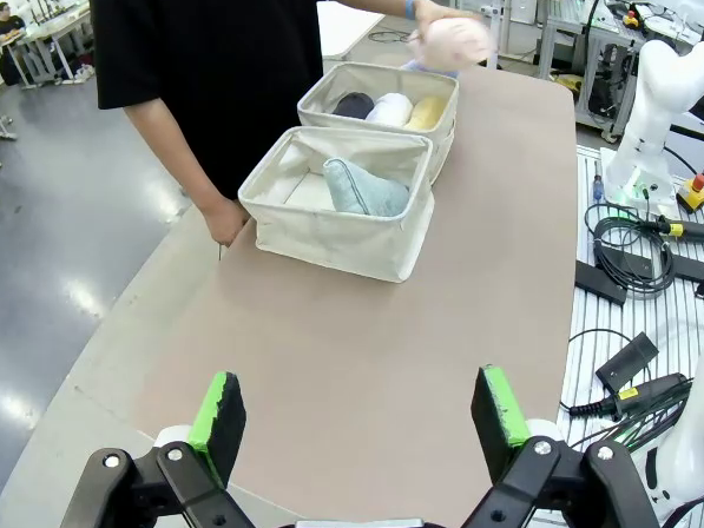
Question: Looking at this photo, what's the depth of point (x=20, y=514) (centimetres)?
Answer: 116.3 centimetres

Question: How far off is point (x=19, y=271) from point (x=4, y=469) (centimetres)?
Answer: 126.2 centimetres

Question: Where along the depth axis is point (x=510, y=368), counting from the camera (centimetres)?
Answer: 57.7 centimetres

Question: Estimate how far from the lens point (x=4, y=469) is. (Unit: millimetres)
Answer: 1325 millimetres

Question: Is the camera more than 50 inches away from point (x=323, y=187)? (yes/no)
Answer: no

